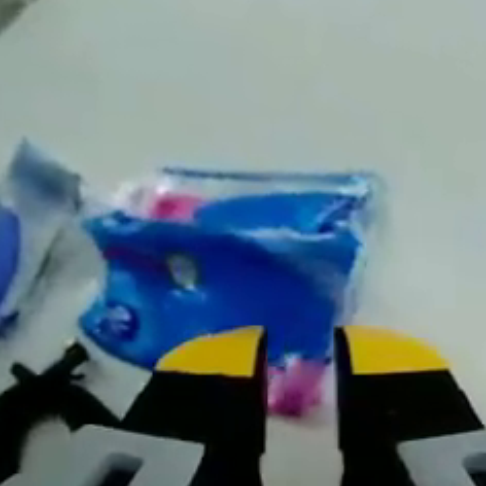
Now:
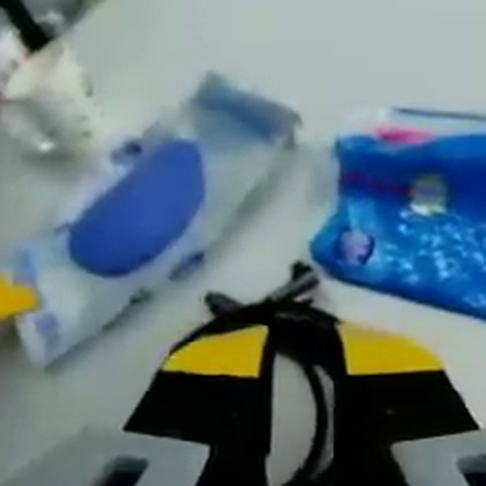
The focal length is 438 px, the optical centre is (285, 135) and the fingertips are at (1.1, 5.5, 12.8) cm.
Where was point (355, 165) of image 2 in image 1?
[111, 242]
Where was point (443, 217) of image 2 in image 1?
[195, 293]
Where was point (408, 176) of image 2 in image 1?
[162, 252]
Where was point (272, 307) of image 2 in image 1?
[57, 378]
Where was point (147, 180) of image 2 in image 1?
out of view
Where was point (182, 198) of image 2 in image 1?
[1, 267]
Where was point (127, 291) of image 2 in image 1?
out of view
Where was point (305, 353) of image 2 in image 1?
[82, 420]
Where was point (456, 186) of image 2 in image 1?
[203, 262]
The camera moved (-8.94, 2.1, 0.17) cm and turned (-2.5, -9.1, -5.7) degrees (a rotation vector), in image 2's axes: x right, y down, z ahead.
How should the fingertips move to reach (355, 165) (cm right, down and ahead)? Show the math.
Same point in image 1: (111, 242)
Lens distortion: too large to triangulate
Depth by eye: about 20.6 cm
Right of the camera = (x - centre x) * depth / focal length = (355 - 285) * 20.6 / 438 = 3.3 cm
Down from the camera = (y - centre y) * depth / focal length = (165 - 135) * 20.6 / 438 = 1.4 cm
From the fingertips = (right, down, depth) - fingertips = (3.3, 1.4, 20.6) - (1.1, 5.5, 12.8) = (2.2, -4.1, 7.8) cm
If I closed now, would that point be between the fingertips? no
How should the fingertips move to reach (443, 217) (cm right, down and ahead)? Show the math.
Same point in image 1: (195, 293)
Lens distortion: too large to triangulate
Depth by eye: about 19.0 cm
Right of the camera: about 7.3 cm
Down from the camera: about 3.8 cm
From the fingertips = (right, down, depth) - fingertips = (7.3, 3.8, 19.0) - (1.1, 5.5, 12.8) = (6.2, -1.7, 6.2) cm
If I closed now, would that point be between the fingertips? no
